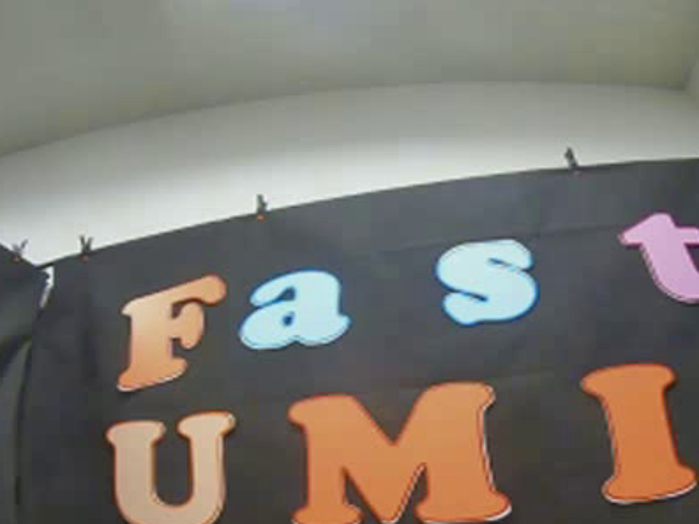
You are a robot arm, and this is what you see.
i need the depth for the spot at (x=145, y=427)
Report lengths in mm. 1171 millimetres
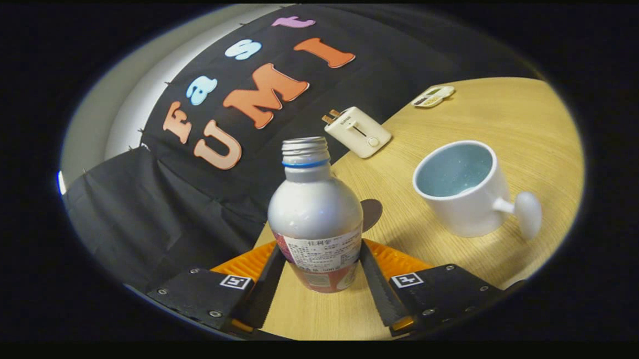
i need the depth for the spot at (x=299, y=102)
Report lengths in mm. 769 millimetres
